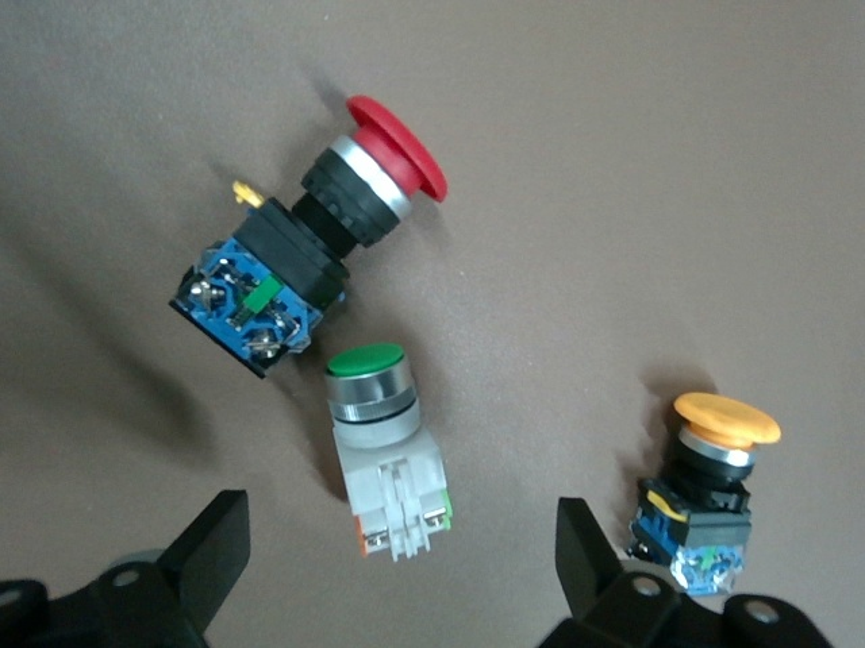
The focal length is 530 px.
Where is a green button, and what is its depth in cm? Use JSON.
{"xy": [371, 358], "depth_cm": 15.3}
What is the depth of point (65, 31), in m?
0.135
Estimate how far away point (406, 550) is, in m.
0.154
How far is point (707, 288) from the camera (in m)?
0.210
